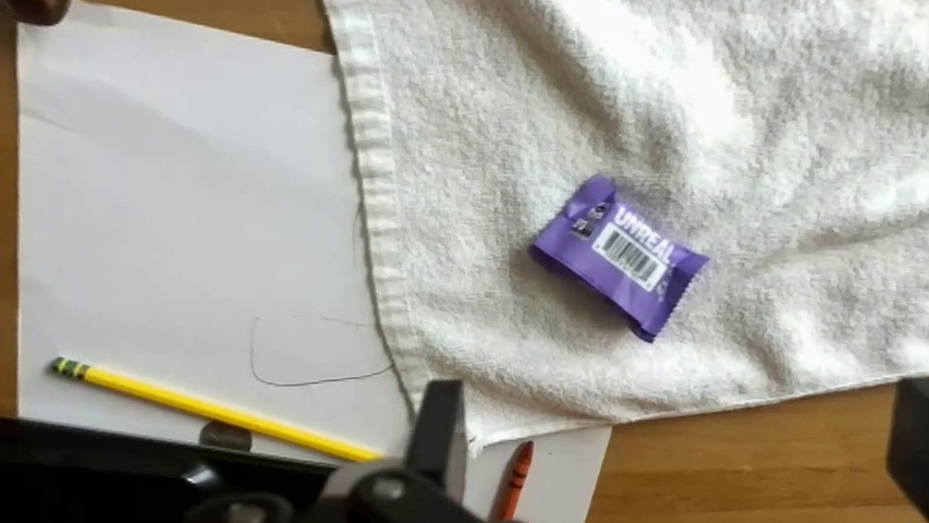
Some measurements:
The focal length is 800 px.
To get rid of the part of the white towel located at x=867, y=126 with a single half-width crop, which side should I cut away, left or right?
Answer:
right
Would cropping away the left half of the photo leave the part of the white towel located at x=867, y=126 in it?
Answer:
yes
